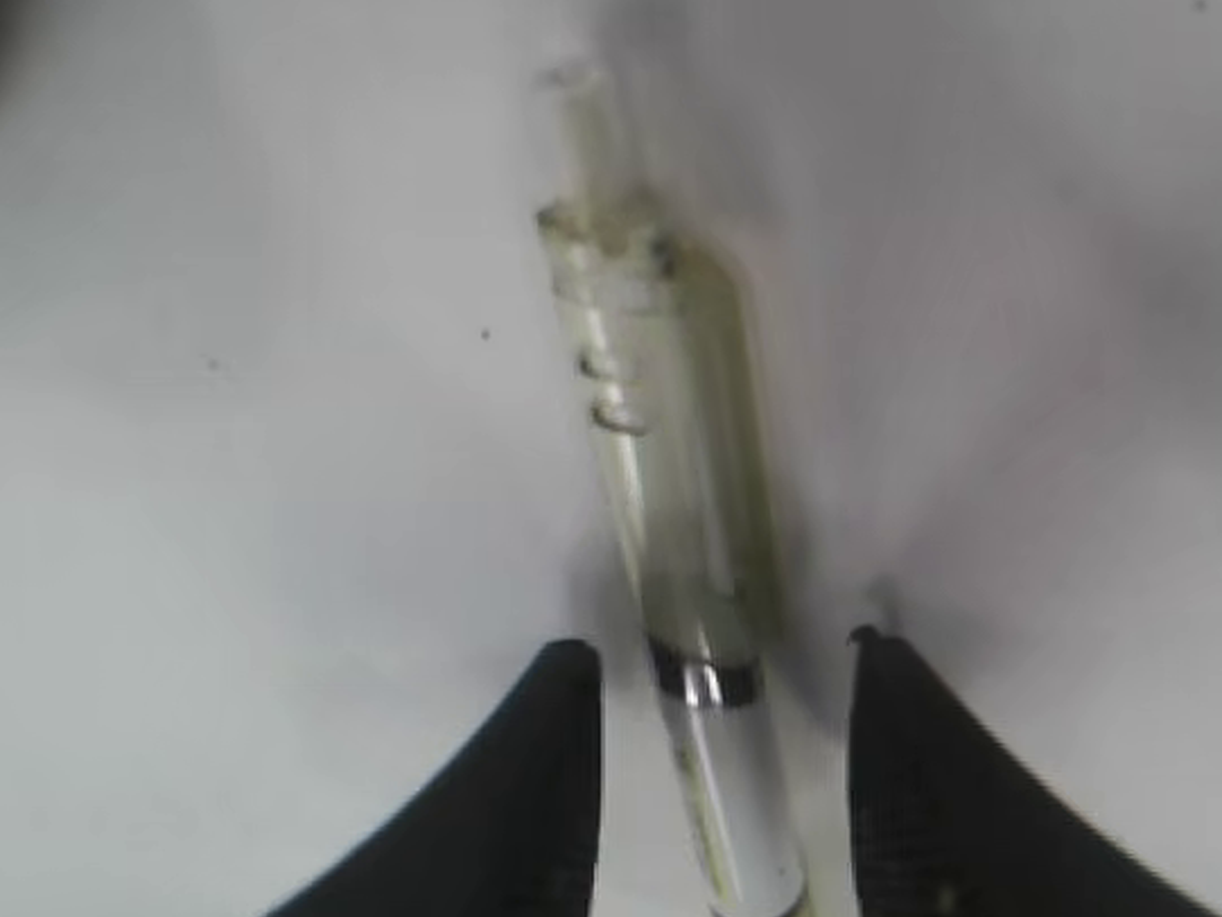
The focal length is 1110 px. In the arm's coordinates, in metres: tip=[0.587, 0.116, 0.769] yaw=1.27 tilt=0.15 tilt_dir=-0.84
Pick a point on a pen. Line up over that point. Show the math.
Pen: at (685, 488)
Where the gripper would land: (727, 721)
Error right in the picture ≈ -0.004 m
Error up in the picture ≈ 0.030 m
Picture right, in the arm's axes = (cos(yaw), sin(yaw)) = (cos(1.27), sin(1.27)) = (0.296, 0.955)
Picture up, in the arm's axes = (-sin(yaw), cos(yaw)) = (-0.955, 0.296)
Move = error right × picture right + error up × picture up = -0.004 × (0.296, 0.955) + 0.030 × (-0.955, 0.296) = (-0.030, 0.005) m
New position = tip + move = (0.587, 0.116) + (-0.030, 0.005) = (0.557, 0.121) m
Distance to move = √((-0.030)² + 0.005²) = 0.030 m
Lined up before moving (within 0.02 m)? 0.030 ≥ 0.02, so no
